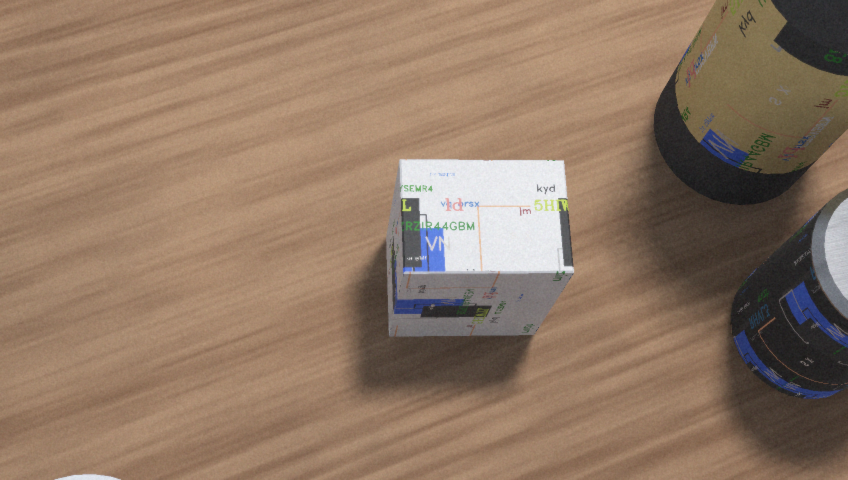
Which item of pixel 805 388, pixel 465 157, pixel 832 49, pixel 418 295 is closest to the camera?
pixel 832 49

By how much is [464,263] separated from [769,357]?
0.17 metres

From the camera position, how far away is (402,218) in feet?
1.61

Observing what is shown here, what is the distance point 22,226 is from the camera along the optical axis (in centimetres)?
57.2

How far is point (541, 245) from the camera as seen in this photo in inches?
19.33

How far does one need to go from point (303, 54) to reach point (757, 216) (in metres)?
0.26

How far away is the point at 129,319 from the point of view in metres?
0.56

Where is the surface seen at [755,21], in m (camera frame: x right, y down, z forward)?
(0.143, -0.094, 0.492)

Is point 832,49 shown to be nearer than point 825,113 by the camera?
Yes

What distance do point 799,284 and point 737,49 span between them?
0.355 ft

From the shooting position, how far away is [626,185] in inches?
24.09

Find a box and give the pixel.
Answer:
(476, 246)

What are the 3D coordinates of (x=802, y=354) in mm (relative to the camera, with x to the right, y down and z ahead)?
(175, 53, 528)

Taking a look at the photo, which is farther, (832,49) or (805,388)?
(805,388)

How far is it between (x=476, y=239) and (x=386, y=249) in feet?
0.34

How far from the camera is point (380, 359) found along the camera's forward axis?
0.56m

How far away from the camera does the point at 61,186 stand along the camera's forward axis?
0.58 m

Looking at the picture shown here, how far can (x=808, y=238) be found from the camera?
497 mm
